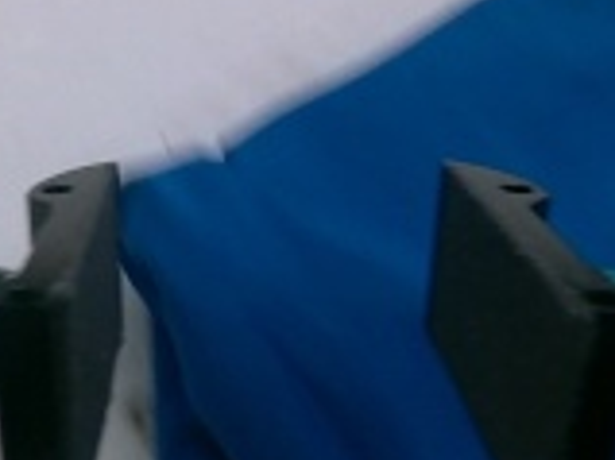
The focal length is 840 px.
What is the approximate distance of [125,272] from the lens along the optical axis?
0.495 ft

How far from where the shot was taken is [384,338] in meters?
0.146

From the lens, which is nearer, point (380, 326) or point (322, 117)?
point (380, 326)

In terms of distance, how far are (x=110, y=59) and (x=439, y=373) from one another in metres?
0.099

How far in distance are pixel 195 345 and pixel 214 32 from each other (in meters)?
0.086

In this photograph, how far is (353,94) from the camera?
187 millimetres

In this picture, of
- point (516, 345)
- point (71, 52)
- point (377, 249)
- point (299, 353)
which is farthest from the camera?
point (71, 52)

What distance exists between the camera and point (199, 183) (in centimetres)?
16.5

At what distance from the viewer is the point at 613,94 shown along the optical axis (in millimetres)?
194

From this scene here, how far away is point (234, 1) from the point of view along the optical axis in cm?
20.0

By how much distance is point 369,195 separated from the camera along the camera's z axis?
16.9 cm

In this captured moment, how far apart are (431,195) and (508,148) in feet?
0.076

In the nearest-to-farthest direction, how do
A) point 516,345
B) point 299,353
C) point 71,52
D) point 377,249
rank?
point 516,345 → point 299,353 → point 377,249 → point 71,52

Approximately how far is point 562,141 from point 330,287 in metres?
0.067

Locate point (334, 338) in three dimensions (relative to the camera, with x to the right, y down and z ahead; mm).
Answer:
(4, 18, 144)

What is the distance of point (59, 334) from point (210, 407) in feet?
0.184

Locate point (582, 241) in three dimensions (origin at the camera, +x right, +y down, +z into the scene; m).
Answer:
(0.054, 0.002, 0.175)

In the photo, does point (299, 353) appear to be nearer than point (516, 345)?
No

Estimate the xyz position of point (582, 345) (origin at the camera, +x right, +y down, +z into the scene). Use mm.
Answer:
(24, 10, 79)

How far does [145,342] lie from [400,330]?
44 millimetres

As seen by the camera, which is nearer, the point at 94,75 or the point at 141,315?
the point at 141,315

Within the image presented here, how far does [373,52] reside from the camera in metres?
0.198

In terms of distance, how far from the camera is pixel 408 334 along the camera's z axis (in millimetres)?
148
